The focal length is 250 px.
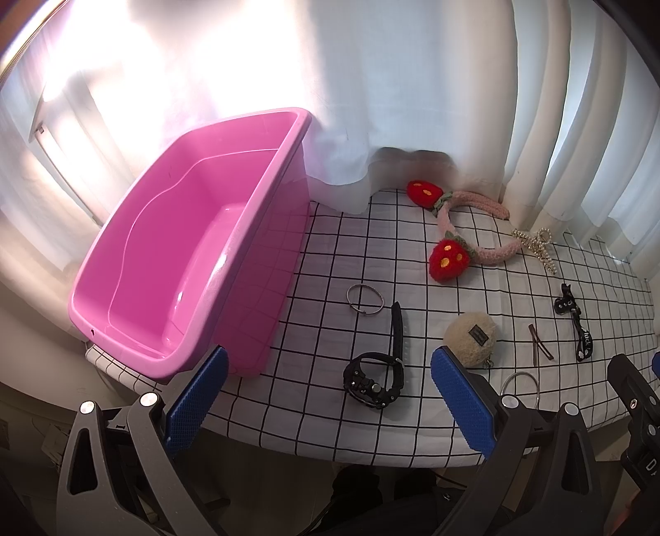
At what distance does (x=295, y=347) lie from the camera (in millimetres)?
327

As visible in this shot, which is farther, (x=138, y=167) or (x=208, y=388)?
(x=138, y=167)

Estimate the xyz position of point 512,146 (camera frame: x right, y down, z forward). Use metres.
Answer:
(0.284, -0.203, 0.282)

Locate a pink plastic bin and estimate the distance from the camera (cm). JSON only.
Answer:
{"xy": [215, 198], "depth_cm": 44.1}

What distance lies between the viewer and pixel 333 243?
404 millimetres

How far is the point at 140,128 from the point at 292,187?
1.283 feet

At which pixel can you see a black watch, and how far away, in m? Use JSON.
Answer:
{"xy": [378, 371], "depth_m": 0.298}

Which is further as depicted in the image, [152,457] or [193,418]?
[193,418]

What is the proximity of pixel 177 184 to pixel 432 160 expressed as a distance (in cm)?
44.0

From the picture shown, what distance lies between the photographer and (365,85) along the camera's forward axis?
0.285 meters

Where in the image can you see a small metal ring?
(365,300)

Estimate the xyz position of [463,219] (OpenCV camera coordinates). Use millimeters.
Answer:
(235, -101, 399)

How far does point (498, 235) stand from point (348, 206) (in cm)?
27.5

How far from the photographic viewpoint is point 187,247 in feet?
1.307

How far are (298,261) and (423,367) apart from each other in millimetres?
242

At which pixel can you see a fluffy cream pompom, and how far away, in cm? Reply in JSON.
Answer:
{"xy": [470, 336], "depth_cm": 26.3}

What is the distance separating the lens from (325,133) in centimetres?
30.2

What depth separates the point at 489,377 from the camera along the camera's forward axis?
10.56 inches

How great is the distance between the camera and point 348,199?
0.405 m

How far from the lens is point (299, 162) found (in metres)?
0.319

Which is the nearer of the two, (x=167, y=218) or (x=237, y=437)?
(x=237, y=437)
